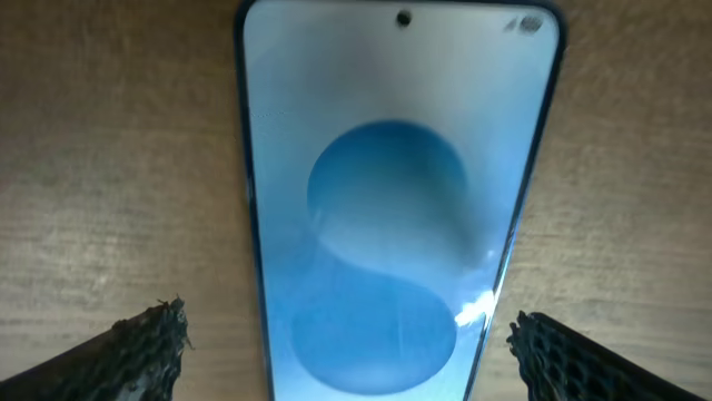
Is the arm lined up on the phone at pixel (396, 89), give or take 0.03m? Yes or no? No.
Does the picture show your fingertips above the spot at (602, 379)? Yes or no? Yes.
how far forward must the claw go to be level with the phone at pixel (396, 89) Roughly 27mm.
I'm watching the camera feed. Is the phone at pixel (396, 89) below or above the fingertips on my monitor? Above.
